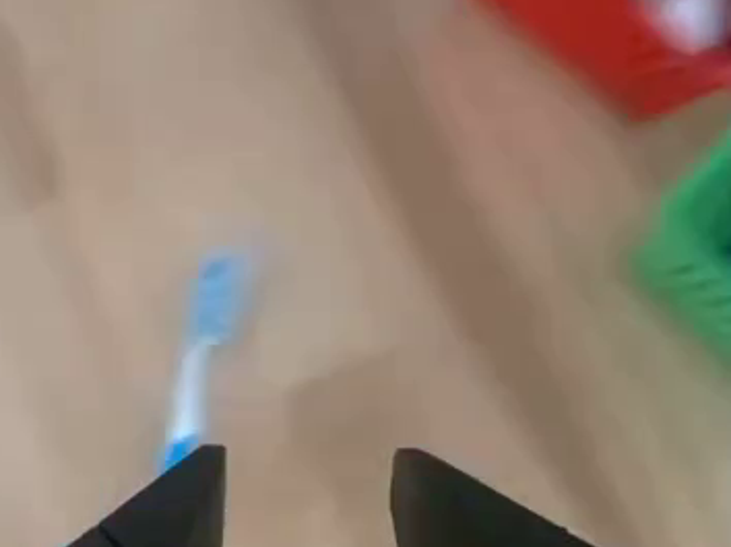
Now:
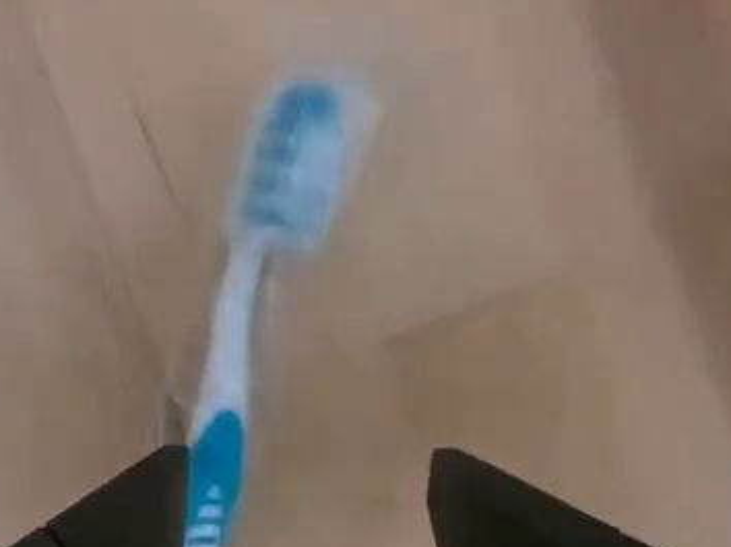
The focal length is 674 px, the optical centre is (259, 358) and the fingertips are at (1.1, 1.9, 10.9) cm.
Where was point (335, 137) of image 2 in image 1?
[238, 282]
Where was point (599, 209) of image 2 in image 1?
[408, 305]
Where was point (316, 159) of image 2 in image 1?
[230, 294]
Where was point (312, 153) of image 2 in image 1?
[228, 291]
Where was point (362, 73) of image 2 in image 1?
[248, 246]
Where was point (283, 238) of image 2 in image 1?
[215, 338]
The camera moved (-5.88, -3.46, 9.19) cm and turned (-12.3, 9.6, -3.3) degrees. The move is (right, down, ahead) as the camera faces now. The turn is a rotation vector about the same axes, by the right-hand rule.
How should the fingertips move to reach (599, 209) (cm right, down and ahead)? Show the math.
Same point in image 1: (408, 305)
Lens distortion: small
Corrected for the turn = (408, 305) rotated by (12.3, -9.6, 3.3) degrees = (303, 163)
Shift in x = 303 - 599 = -296 px
Pixels from centre = 303 - 259 = 44 px
Depth = (focal length * move right - pixels from centre * move ahead) / shift = (674 * (-5.88) - 44 * 9.19) / (-296) = (-3963.12 - 404.36) / (-296) = -4367.48 / (-296) = 14.8 cm
Right of the camera = (x - centre x) * depth / focal length = (599 - 259) * 14.8 / 674 = 7.5 cm
Down from the camera = (y - centre y) * depth / focal length = (209 - 358) * 14.8 / 674 = -3.3 cm
From the fingertips = (right, down, depth) - fingertips = (7.5, -3.3, 14.8) - (1.1, 1.9, 10.9) = (6.4, -5.2, 3.9) cm
Between the fingers? no
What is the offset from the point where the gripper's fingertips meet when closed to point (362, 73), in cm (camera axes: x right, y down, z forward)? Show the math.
Same point in image 1: (248, 246)
Lens distortion: small
Corrected for the turn = (248, 246) rotated by (12.3, -9.6, 3.3) degrees = (140, 82)
Shift in x = 140 - 362 = -222 px
Pixels from centre = 140 - 259 = -119 px
Depth = (focal length * move right - pixels from centre * move ahead) / shift = (674 * (-5.88) - (-119) * 9.19) / (-222) = (-3963.12 - (-1093.61)) / (-222) = -2869.51 / (-222) = 12.9 cm
Right of the camera = (x - centre x) * depth / focal length = (362 - 259) * 12.9 / 674 = 2.0 cm
Down from the camera = (y - centre y) * depth / focal length = (73 - 358) * 12.9 / 674 = -5.5 cm
From the fingertips = (right, down, depth) - fingertips = (2.0, -5.5, 12.9) - (1.1, 1.9, 10.9) = (0.9, -7.4, 2.0) cm
Between the fingers? no
